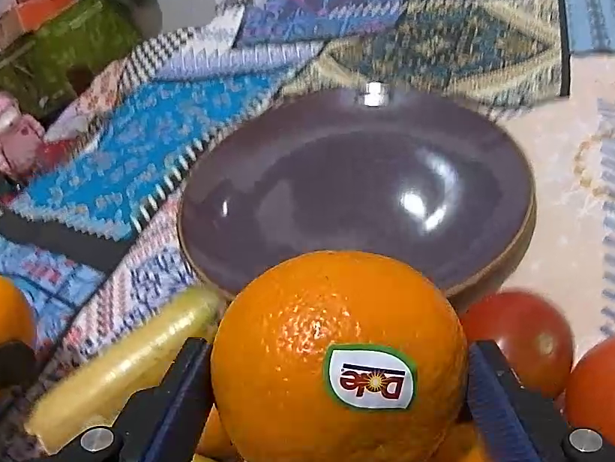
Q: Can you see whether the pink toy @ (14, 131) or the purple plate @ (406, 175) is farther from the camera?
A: pink toy
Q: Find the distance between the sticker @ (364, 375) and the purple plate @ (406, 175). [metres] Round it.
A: 0.18
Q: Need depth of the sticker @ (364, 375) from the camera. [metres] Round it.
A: 0.09
